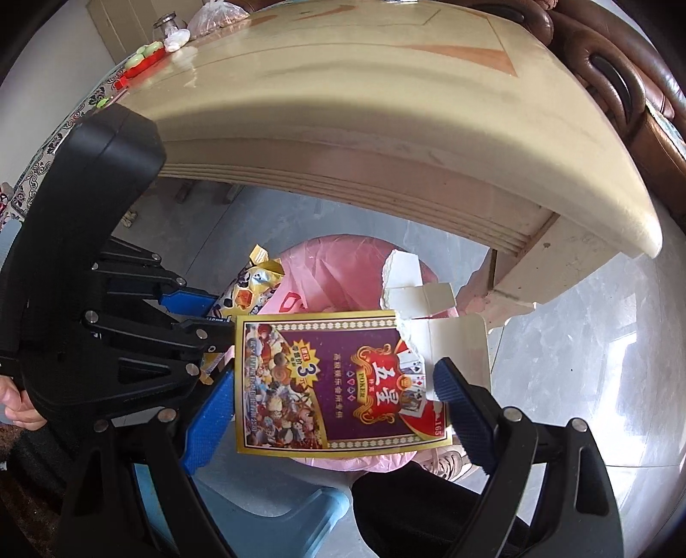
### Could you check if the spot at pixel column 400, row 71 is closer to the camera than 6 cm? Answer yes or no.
No

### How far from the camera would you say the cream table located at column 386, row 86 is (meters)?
I'd estimate 0.14 m.

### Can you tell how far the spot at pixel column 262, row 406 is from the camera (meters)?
Depth: 0.10 m.

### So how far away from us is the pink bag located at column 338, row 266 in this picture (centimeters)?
It's about 37 cm away.

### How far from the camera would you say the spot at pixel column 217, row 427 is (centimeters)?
8 cm from the camera.

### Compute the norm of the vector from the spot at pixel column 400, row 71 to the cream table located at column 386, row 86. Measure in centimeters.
approx 3 cm

